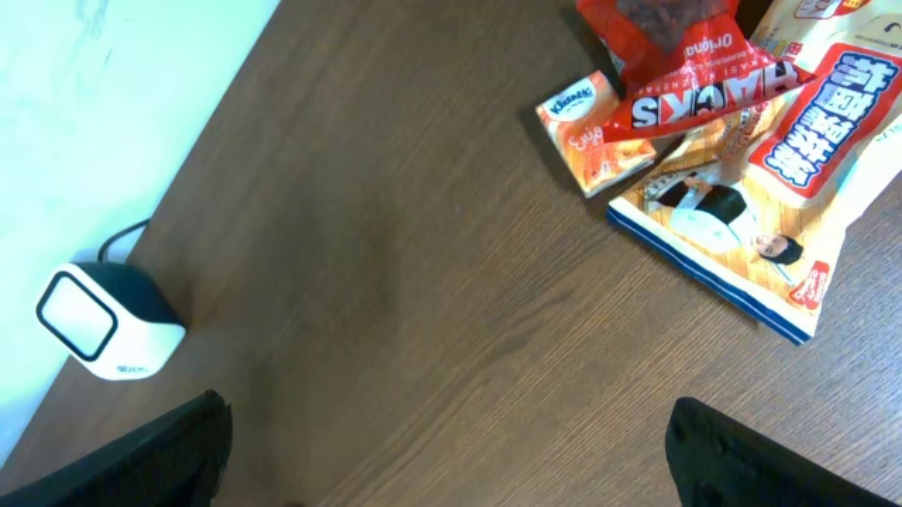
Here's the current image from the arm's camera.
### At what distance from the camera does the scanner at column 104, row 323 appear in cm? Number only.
46.4

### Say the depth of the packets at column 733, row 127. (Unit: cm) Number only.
28.5

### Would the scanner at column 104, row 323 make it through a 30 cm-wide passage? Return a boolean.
true

